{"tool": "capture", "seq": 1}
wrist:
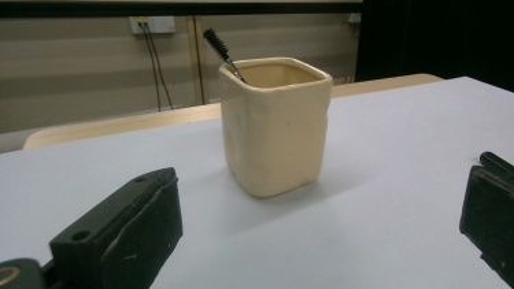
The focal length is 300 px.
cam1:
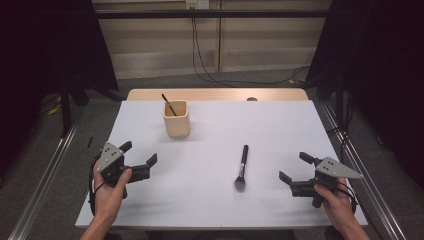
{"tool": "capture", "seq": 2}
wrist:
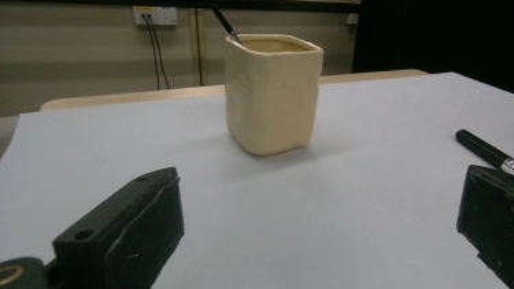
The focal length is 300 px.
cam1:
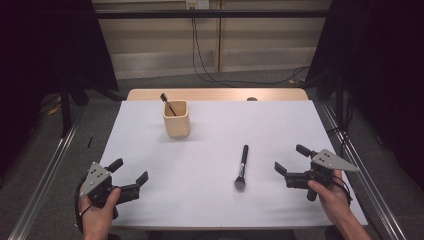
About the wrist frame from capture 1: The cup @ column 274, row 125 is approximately 9.4 cm in width.
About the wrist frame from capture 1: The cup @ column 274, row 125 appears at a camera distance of 23.4 cm.
